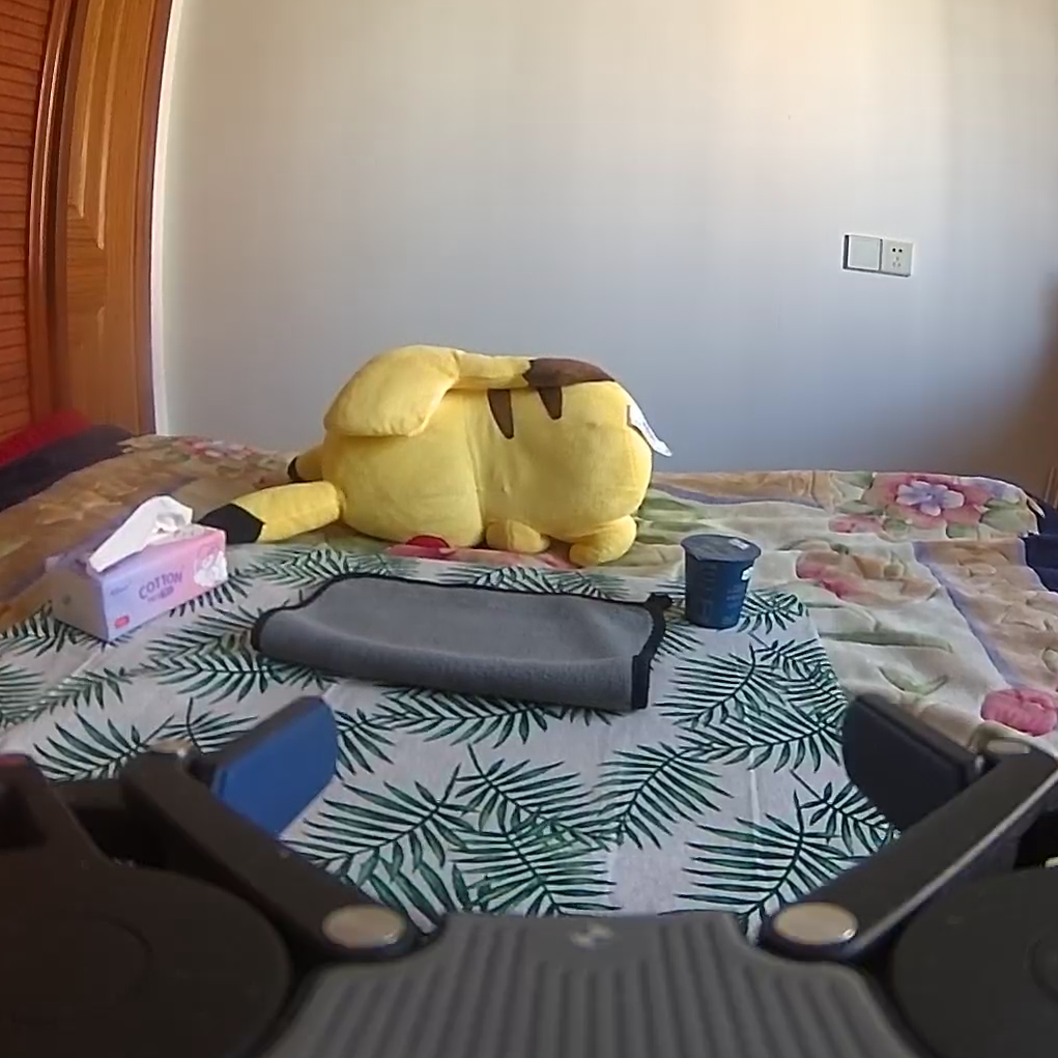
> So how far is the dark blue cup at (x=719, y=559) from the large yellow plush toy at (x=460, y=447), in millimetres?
Roughly 340 mm
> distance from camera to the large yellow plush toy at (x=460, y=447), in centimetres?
Roughly 81.9 cm
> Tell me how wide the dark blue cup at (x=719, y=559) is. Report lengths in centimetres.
Roughly 5.2 cm
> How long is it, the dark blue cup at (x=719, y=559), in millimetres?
Roughly 78 mm
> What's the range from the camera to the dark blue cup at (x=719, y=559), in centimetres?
Roughly 61.1 cm
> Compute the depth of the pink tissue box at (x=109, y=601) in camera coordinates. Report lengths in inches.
Roughly 19.8 in
